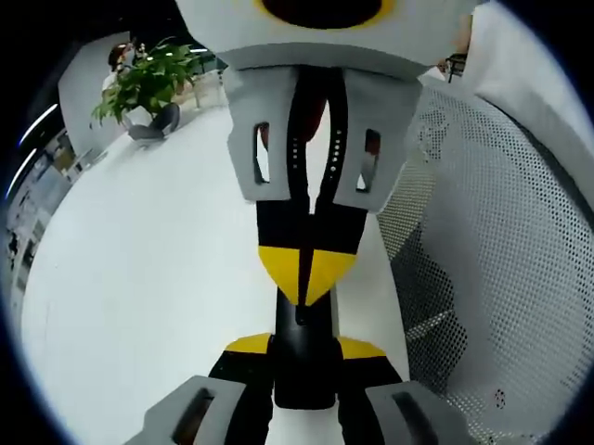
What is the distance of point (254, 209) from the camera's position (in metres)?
0.207

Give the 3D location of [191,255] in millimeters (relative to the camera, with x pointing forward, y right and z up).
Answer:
(171, -114, -17)

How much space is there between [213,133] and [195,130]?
9.4 cm

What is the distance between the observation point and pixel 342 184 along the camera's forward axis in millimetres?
85

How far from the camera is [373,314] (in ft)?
0.462

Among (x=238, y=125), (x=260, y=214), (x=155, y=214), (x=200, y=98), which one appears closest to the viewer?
(x=238, y=125)

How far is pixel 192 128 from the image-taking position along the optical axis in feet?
1.298

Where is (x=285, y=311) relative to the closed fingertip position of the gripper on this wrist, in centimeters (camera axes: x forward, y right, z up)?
(0.7, -1.2, -0.2)

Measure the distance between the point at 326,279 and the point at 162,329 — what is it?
0.150 meters

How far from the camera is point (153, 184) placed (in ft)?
0.815

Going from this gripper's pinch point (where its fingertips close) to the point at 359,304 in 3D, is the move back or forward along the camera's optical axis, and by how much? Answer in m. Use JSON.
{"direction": "forward", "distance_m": 0.022}

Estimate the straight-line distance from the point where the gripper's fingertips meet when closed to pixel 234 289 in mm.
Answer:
65

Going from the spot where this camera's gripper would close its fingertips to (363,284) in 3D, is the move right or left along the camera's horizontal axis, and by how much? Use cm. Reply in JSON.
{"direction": "right", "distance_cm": 5.0}

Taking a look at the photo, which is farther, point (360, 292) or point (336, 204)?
point (360, 292)

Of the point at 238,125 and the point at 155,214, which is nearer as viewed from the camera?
the point at 238,125

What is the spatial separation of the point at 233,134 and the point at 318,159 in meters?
0.205

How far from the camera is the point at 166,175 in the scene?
26.1 centimetres

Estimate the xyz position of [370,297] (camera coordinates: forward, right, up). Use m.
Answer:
(0.150, 0.053, -0.048)

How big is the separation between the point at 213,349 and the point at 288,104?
0.165m

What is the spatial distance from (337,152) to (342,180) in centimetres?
1.5

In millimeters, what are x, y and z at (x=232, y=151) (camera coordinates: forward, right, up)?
(81, -35, 41)

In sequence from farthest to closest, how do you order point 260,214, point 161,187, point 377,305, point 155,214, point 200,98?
point 200,98, point 161,187, point 155,214, point 377,305, point 260,214

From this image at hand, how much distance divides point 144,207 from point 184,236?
0.400 ft

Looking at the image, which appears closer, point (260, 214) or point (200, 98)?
point (260, 214)

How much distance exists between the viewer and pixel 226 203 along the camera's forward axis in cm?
21.3

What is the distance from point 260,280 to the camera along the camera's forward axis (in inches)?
6.24

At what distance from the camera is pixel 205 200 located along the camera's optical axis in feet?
0.714
